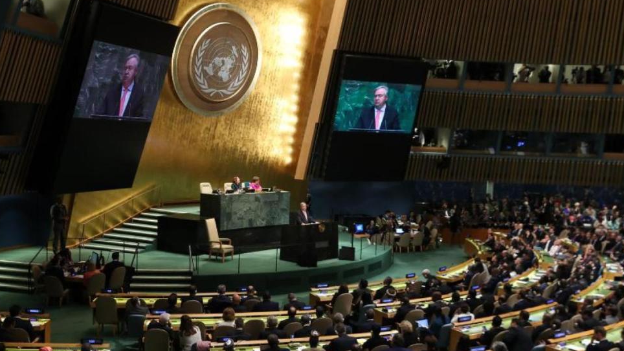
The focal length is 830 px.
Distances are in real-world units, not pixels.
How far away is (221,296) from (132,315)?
1.94m

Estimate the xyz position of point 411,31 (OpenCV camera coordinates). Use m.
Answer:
(3.13, -4.54, 26.29)

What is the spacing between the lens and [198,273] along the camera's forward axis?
18.6 meters

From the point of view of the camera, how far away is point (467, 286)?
1872cm

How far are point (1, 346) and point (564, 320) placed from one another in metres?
8.78

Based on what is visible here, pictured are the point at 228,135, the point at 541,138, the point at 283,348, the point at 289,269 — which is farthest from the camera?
the point at 541,138

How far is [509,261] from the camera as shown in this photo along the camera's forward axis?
20936 mm

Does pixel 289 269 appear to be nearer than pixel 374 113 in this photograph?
Yes

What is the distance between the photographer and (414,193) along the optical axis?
106 feet

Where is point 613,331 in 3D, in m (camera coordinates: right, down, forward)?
(4.97, 2.57, 13.73)

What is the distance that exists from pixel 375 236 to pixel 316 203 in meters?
4.41

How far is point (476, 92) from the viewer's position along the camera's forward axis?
92.9ft

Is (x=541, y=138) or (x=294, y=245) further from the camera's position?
(x=541, y=138)

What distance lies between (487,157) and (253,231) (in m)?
11.1

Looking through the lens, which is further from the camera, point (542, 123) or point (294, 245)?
point (542, 123)

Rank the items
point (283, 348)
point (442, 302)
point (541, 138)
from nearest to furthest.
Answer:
point (283, 348)
point (442, 302)
point (541, 138)

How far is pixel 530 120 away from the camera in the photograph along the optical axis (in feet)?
93.0

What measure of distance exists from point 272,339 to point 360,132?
1545cm

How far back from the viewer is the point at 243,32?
2437 centimetres

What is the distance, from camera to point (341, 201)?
30186mm

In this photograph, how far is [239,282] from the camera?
61.1 feet

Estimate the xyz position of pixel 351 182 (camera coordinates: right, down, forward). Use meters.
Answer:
(1.45, 0.25, 30.38)

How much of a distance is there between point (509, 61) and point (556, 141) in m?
4.12
